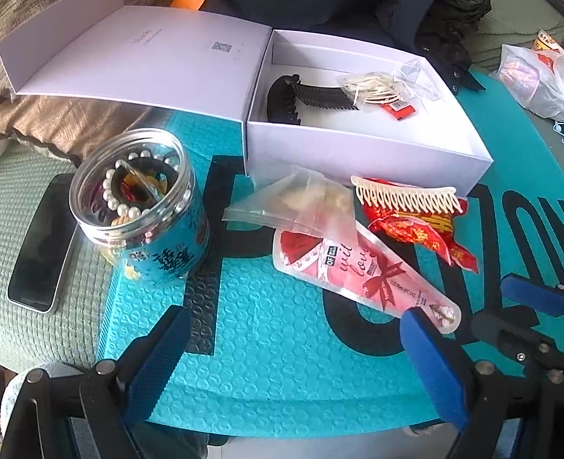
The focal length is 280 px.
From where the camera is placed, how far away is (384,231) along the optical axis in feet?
0.731

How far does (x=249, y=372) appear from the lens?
161 mm

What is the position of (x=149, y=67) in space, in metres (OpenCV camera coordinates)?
(-0.116, -0.138, 0.195)

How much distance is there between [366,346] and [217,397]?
10.3cm

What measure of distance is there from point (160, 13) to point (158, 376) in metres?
0.383

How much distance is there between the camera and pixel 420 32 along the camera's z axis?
331 mm

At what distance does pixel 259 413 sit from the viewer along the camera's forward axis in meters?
0.146

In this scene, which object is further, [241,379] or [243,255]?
[243,255]

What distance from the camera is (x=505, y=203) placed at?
26.0 centimetres

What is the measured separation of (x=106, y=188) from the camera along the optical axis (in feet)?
0.489

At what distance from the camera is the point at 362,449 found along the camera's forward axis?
1.478 ft

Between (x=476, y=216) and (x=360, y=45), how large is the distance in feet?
0.874

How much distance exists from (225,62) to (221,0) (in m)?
0.155

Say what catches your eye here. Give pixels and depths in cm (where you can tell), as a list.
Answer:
- clear zip bag (302, 200)
- dark phone (41, 247)
- open white box (348, 154): 21.5 cm
- cream comb (408, 198): 20.6 cm
- plastic bag (555, 85)
- pink packet (366, 274): 19.2 cm

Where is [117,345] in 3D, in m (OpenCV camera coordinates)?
(-0.115, 0.080, 0.161)

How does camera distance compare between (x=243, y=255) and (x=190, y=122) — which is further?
(x=190, y=122)

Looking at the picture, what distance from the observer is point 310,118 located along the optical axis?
0.948 ft

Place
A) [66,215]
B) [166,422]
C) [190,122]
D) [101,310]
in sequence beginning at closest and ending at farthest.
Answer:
[166,422] → [101,310] → [66,215] → [190,122]
